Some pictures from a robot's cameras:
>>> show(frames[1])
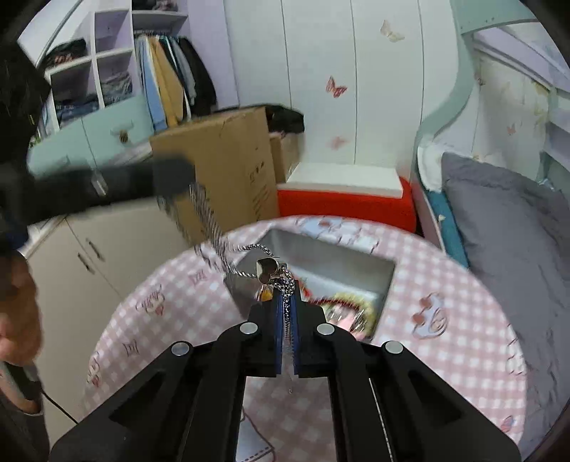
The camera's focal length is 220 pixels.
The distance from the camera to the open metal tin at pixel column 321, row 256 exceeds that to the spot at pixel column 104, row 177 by 18.9 centimeters.
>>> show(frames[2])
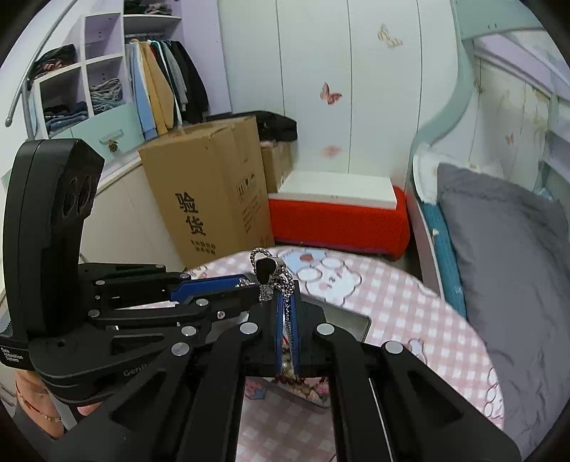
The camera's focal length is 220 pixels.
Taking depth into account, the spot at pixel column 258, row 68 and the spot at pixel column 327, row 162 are 72.3 centimeters apart.
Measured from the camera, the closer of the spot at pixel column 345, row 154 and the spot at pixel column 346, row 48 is the spot at pixel column 346, row 48.
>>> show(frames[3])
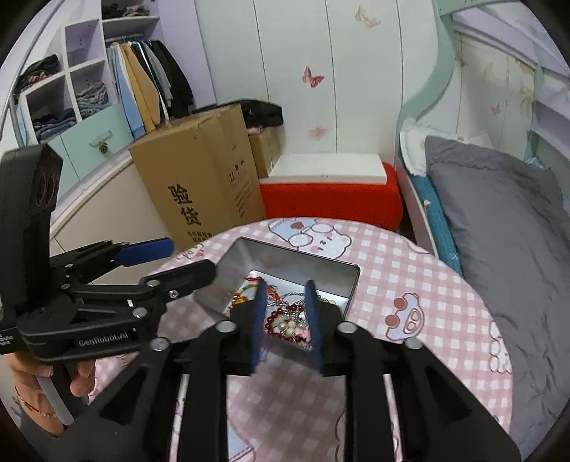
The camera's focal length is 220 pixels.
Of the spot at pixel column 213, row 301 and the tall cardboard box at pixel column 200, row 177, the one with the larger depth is the tall cardboard box at pixel column 200, row 177.
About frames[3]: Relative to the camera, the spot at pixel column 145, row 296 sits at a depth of 9.0 centimeters.
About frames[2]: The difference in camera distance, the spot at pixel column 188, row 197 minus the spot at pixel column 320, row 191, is -30.4 centimeters.
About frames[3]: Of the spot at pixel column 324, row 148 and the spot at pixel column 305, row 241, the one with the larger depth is the spot at pixel column 324, row 148.
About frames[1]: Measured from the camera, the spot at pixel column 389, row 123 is 106.3 centimeters away.
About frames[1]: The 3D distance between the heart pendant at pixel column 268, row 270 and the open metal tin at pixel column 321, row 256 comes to 13.5 centimeters.
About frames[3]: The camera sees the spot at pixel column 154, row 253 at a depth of 17.1 centimeters.
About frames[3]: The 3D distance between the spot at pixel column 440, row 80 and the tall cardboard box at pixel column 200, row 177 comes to 133.1 centimeters.
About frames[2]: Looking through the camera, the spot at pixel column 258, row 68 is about 101.7 centimeters away.
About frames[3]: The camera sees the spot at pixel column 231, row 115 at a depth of 78.6 centimeters.
